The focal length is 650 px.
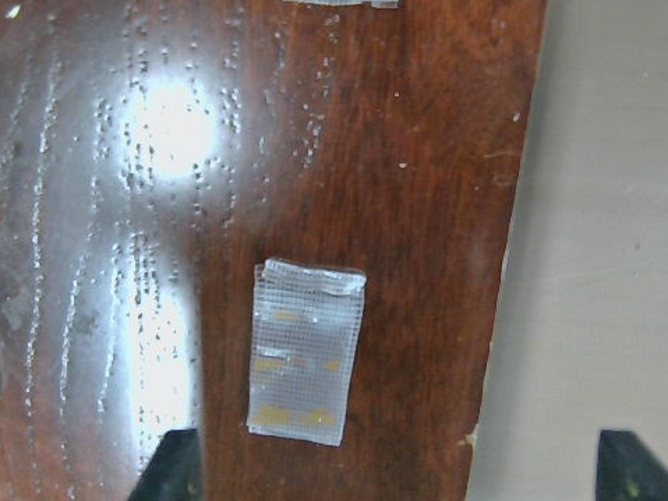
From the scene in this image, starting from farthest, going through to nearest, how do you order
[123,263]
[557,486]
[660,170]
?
1. [557,486]
2. [660,170]
3. [123,263]

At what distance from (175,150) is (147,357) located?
7.0 cm

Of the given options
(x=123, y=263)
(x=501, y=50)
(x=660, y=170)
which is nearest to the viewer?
(x=501, y=50)

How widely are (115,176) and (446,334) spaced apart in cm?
11.3

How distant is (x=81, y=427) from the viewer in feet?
0.727

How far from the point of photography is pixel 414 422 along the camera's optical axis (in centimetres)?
21.7

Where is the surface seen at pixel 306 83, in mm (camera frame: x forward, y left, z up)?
(182, 8, 47)

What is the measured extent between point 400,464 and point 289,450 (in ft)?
0.126

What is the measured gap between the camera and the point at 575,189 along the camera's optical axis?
0.399 m

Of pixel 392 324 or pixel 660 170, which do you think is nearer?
pixel 392 324

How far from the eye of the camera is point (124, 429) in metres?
0.221

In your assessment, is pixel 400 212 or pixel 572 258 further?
pixel 572 258

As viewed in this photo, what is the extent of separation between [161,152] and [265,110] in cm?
3.4

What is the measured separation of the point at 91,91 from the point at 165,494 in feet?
0.388

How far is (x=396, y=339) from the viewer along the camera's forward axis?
0.679 feet

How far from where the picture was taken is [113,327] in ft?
0.686

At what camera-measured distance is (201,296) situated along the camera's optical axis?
0.205 metres

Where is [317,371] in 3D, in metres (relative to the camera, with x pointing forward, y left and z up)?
(0.210, 0.005, -0.039)

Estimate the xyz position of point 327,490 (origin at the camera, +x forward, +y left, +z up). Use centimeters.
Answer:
(22.7, 0.2, -8.4)

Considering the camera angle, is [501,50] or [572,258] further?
[572,258]

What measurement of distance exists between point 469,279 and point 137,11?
0.407 feet

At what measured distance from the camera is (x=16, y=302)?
207 mm

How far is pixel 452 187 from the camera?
0.191 metres
